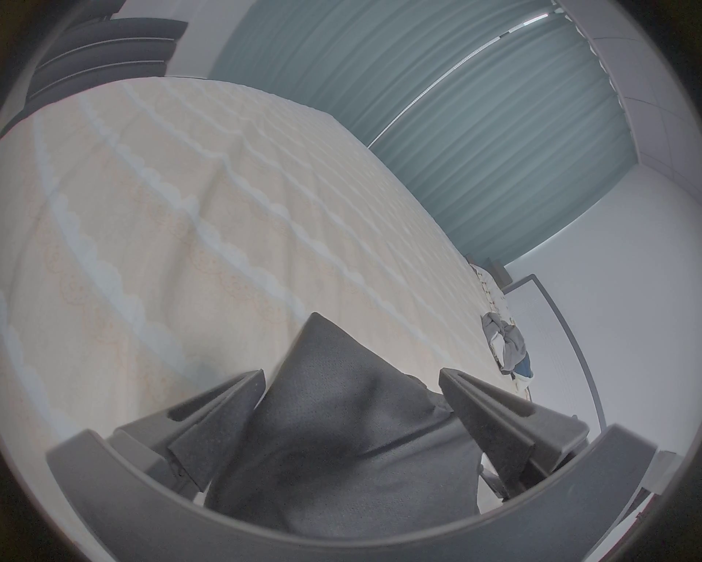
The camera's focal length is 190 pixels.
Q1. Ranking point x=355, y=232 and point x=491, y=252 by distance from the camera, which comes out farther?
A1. point x=491, y=252

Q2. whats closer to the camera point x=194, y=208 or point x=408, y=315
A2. point x=194, y=208

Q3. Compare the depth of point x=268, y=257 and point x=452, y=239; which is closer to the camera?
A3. point x=268, y=257

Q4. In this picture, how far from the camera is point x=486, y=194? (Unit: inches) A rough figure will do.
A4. 50

